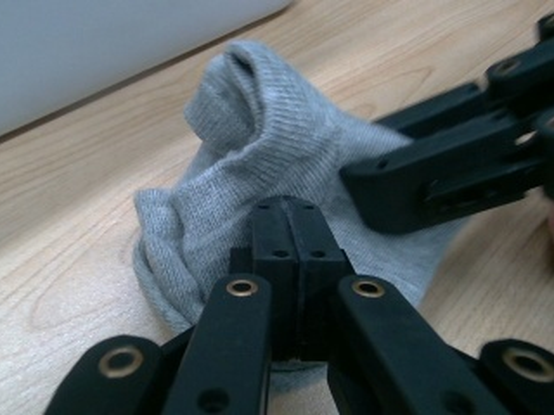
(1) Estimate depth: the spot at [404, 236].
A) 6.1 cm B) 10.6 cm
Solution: B) 10.6 cm
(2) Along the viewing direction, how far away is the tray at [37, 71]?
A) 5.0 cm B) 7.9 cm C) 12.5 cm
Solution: C) 12.5 cm
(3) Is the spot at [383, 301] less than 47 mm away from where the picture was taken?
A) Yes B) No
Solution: B) No
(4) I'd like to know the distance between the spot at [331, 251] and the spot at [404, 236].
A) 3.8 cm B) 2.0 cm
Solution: A) 3.8 cm
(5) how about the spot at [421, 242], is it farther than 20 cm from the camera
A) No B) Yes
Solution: A) No
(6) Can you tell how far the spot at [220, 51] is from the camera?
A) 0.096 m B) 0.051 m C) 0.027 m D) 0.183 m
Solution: D) 0.183 m
